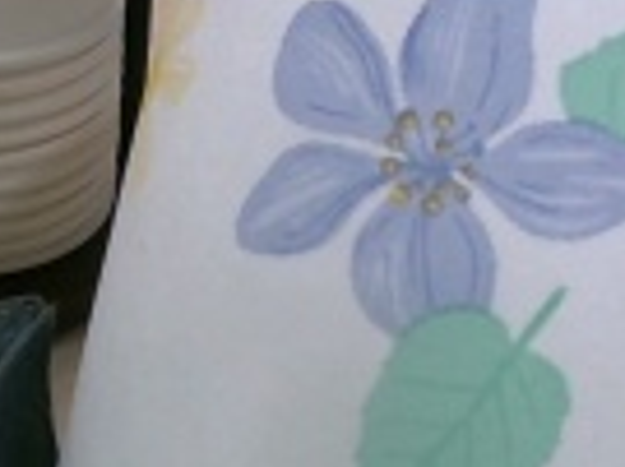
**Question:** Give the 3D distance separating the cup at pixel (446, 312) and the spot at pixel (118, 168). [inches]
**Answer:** 7 inches

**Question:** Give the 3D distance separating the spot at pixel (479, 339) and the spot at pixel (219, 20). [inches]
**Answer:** 1 inch

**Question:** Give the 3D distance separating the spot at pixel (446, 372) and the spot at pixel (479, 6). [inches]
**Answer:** 1 inch

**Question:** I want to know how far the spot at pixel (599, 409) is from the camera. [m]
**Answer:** 0.06 metres

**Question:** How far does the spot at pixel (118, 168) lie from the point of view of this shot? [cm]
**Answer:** 24 centimetres

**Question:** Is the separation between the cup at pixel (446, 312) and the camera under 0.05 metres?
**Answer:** No

